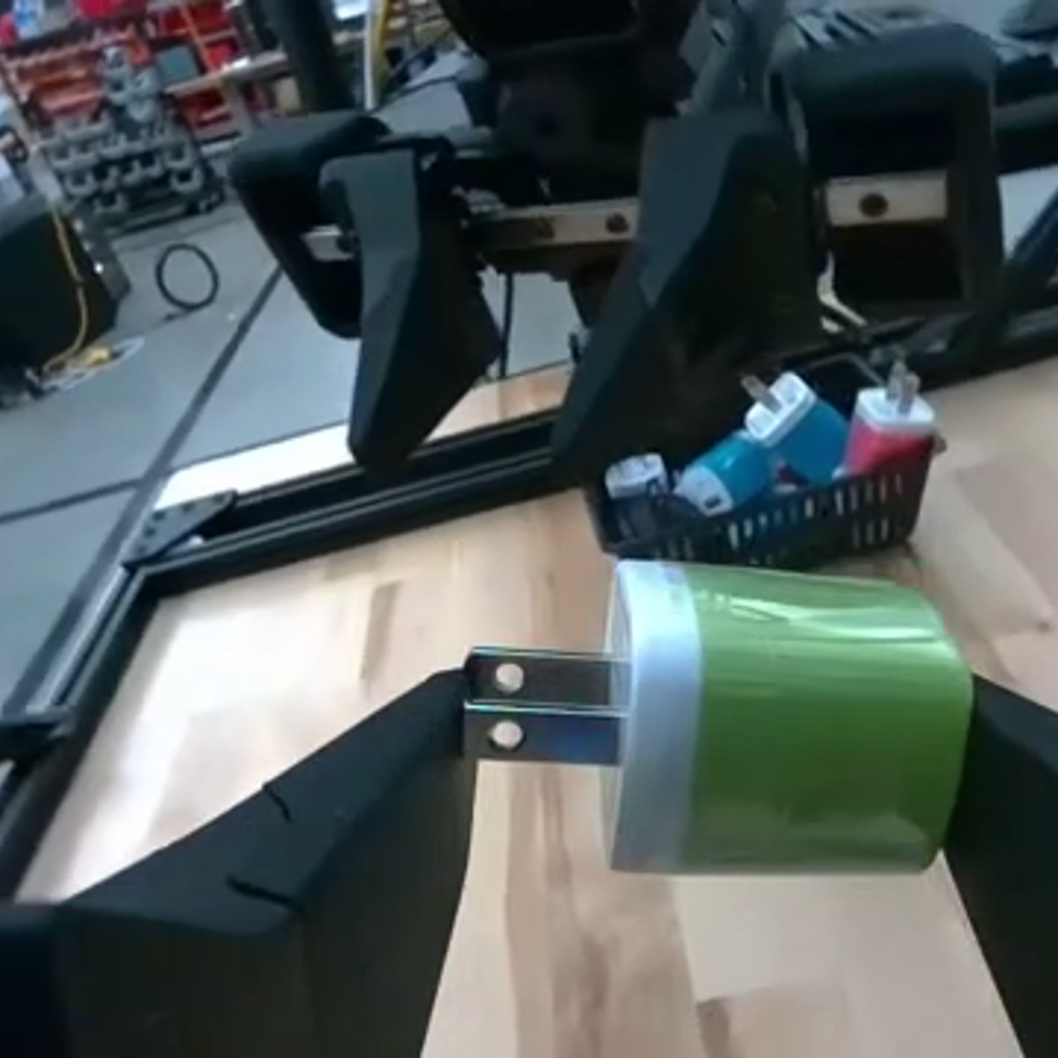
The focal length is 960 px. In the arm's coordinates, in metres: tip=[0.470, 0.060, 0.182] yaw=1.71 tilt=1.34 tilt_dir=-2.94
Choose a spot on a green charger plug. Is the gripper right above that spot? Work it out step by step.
Green charger plug: at (806, 721)
Going straight down, the gripper lands at: (710, 703)
Gap right in the picture ~ 0.010 m
Gap up in the picture ~ -0.018 m
Picture right, in the arm's axes = (cos(yaw), sin(yaw)) = (cos(1.71), sin(1.71)) = (-0.139, 0.990)
Picture up, in the arm's axes = (-sin(yaw), cos(yaw)) = (-0.990, -0.139)
Move = gap right * picture right + gap up * picture up = 0.010 * (-0.139, 0.990) + (-0.018) * (-0.990, -0.139) = (0.016, 0.012) m
New position = tip + move = (0.470, 0.060) + (0.016, 0.012) = (0.486, 0.072) m
Length of the move = sqrt(0.016**2 + 0.012**2) = 0.02000 m
Lined up (within 0.02 m)? 0.02000 >= 0.02, so no
